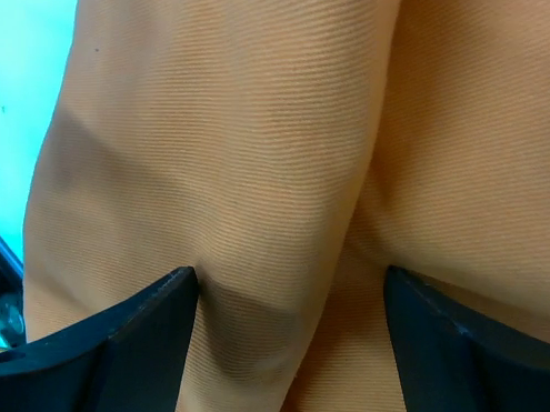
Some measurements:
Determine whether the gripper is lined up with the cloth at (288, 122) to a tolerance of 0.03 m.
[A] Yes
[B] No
B
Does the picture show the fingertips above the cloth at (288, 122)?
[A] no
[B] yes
A
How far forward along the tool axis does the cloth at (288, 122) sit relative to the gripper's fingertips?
0.005 m
